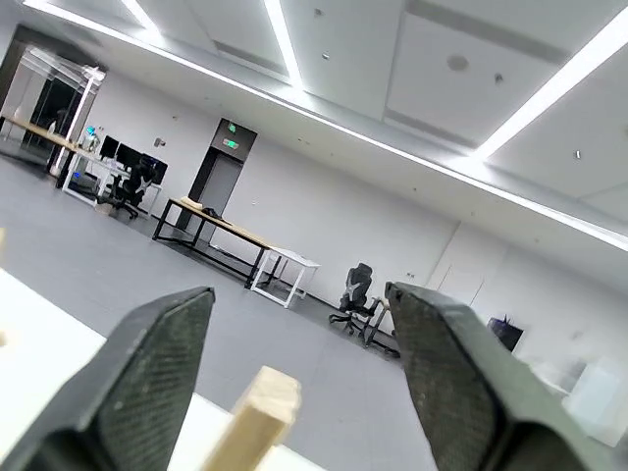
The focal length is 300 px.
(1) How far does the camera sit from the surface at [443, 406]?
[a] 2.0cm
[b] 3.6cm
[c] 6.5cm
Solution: c
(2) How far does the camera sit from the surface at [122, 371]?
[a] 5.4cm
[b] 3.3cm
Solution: a
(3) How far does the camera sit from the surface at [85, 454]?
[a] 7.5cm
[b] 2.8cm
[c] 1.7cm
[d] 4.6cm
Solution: d
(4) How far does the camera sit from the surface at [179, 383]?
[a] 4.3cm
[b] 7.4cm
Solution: b
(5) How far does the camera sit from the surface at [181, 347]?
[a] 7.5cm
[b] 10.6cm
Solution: a
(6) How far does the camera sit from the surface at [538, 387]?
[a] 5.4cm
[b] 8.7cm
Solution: a
